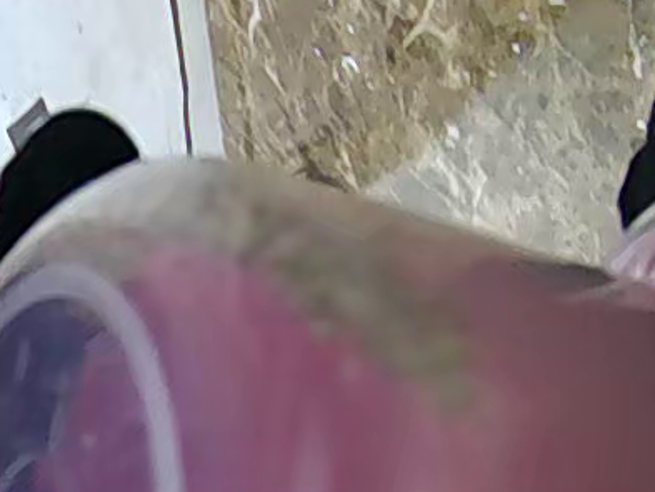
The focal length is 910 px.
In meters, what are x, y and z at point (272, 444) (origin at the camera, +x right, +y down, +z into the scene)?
(-0.004, 0.014, 0.064)

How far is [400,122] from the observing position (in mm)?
754

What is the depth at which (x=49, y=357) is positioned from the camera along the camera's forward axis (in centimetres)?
7.4

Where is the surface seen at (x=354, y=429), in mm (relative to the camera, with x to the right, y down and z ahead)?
(2, 12, 64)

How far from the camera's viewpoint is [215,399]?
66mm

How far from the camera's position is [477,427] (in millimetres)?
65

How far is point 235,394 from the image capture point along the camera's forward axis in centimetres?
6.6

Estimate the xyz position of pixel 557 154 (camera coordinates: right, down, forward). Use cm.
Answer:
(13.8, -5.6, 65.4)

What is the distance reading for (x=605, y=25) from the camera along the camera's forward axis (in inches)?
21.41

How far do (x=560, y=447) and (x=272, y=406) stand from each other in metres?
0.019

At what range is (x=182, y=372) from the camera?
0.223ft

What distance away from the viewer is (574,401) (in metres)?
0.067

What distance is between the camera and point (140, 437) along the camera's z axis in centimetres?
6.7
